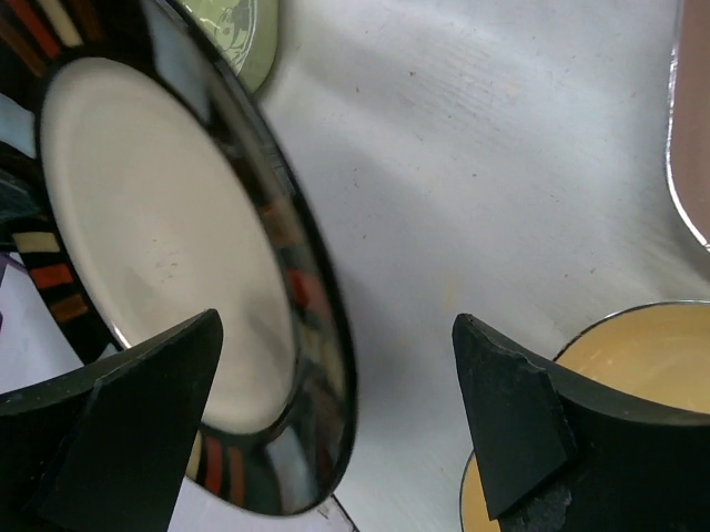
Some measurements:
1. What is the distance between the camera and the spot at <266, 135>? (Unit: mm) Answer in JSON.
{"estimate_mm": 96}
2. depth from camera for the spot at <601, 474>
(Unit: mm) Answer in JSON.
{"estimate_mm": 61}
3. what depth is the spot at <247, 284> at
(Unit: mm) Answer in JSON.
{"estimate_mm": 153}
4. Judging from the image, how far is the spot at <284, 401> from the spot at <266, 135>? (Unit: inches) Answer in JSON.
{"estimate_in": 3.9}
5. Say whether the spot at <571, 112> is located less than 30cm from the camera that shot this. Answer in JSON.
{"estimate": true}
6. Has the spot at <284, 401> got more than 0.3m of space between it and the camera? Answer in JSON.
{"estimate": false}
